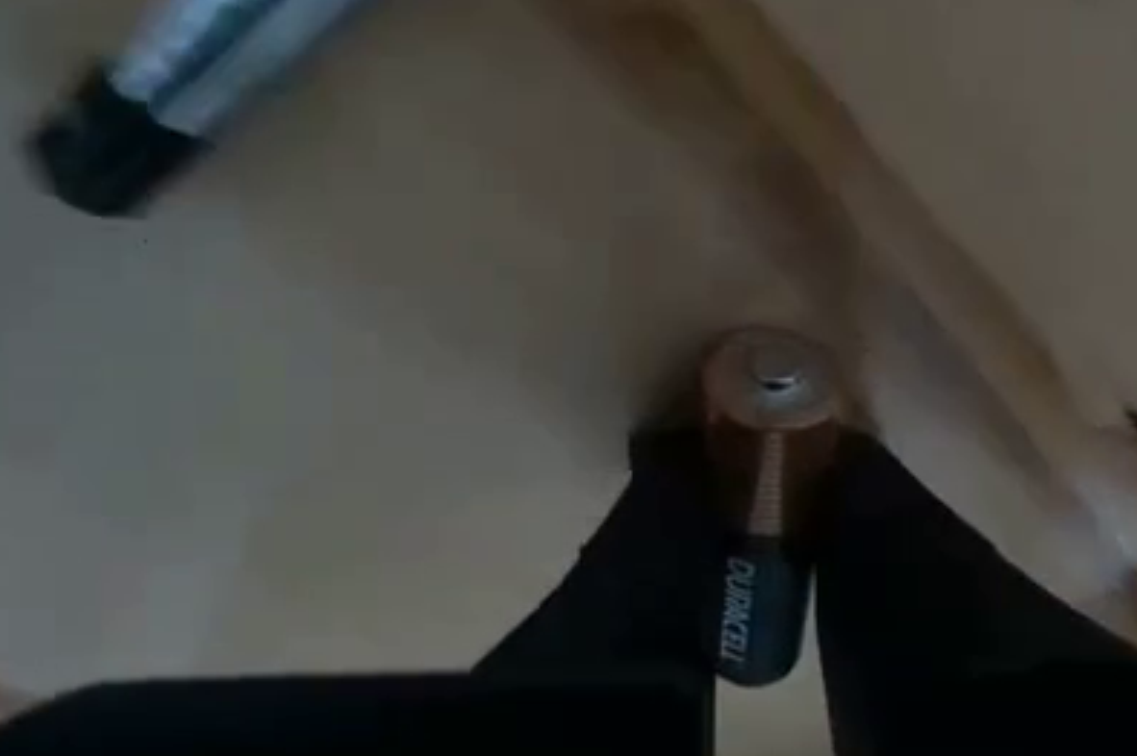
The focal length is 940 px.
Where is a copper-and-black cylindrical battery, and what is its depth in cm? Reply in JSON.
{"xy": [766, 373], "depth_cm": 9.5}
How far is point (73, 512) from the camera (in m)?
0.112
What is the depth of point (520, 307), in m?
0.095
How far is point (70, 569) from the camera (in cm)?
11.8
